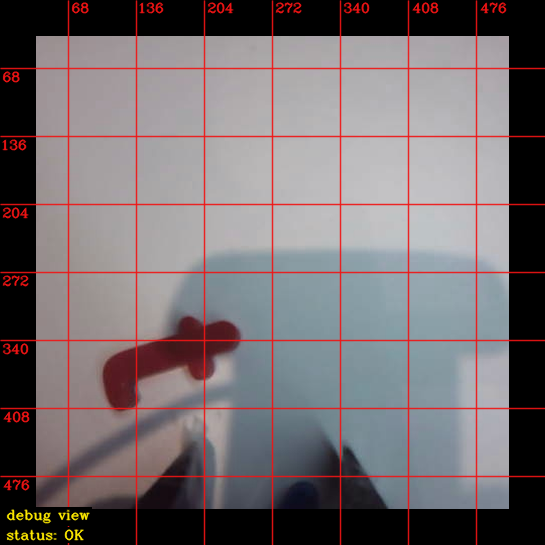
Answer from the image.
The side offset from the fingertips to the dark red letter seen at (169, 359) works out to 2.4 cm left.
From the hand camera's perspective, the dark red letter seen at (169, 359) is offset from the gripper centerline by 1.1 cm up.
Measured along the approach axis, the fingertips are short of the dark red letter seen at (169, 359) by 1.7 cm.
